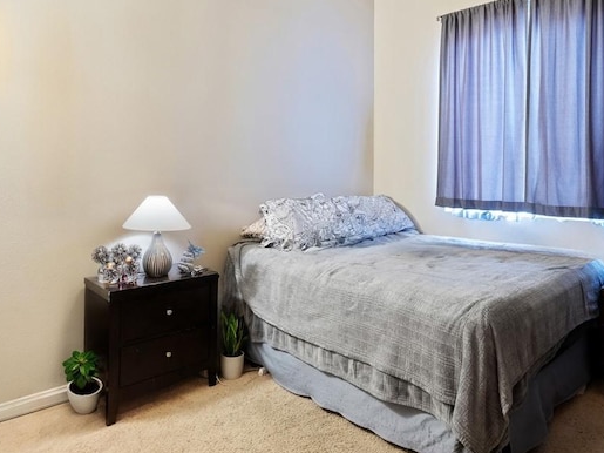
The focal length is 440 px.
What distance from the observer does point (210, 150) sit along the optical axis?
2.80 meters

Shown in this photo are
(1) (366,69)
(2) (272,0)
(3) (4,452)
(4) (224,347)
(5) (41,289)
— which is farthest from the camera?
(1) (366,69)

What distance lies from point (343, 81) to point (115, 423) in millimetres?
2931

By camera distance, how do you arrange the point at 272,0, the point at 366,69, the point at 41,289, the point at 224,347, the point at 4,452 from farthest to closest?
1. the point at 366,69
2. the point at 272,0
3. the point at 224,347
4. the point at 41,289
5. the point at 4,452

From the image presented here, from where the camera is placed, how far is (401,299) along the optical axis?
1.83 meters

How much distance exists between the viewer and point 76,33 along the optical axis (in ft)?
7.35

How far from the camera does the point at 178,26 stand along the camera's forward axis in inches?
103

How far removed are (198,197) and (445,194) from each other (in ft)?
6.23

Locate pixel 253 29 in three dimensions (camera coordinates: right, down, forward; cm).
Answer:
(-33, -133, 300)

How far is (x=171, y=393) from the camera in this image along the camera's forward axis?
234cm

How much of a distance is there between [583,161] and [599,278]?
0.76 meters

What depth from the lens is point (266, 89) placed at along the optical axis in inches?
122

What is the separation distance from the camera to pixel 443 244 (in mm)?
3027

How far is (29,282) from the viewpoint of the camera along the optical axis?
7.00ft

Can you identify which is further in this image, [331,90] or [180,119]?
[331,90]

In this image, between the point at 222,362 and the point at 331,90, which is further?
the point at 331,90

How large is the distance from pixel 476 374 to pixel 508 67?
2.40 metres

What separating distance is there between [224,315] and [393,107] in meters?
2.33

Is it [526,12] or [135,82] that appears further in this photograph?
[526,12]

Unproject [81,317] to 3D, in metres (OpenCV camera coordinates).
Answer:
(-1.18, 0.49, 2.33)

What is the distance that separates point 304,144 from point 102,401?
2170 mm

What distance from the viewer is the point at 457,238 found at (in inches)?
131

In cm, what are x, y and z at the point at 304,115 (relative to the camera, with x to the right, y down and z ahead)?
(2, -84, 335)
